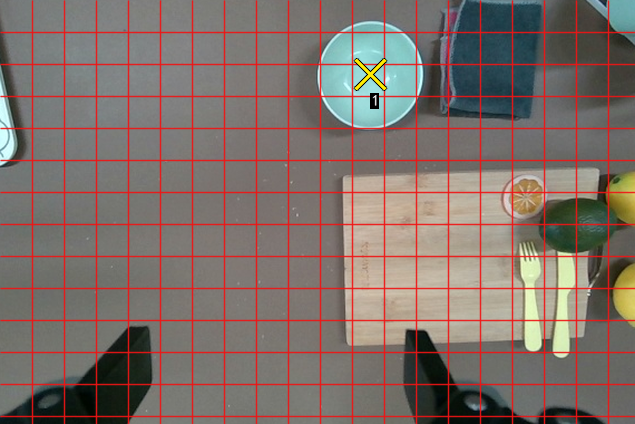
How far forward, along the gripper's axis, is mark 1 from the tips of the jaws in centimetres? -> 38.6 centimetres
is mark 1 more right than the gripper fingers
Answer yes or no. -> Yes
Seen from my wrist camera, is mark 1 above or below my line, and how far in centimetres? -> Up: 14.9 centimetres
